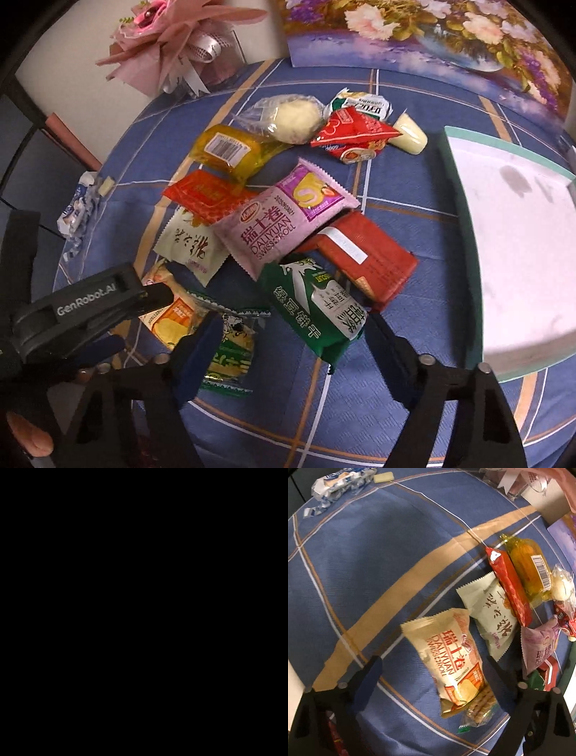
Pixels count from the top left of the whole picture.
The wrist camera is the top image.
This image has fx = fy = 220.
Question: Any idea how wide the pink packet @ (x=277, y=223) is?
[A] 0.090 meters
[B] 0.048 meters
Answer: B

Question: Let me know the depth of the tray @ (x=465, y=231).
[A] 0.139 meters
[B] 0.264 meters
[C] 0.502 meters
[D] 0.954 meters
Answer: A

